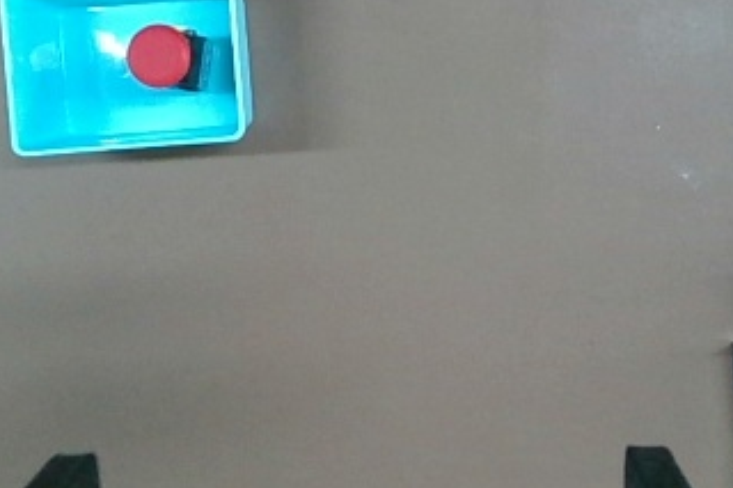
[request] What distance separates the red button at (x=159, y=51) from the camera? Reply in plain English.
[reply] Along the camera's viewing axis, the red button at (x=159, y=51) is 54 centimeters out.
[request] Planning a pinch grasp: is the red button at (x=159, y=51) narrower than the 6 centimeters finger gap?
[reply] Yes
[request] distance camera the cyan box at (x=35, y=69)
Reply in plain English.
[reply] The z-distance from the camera to the cyan box at (x=35, y=69) is 57 centimeters.
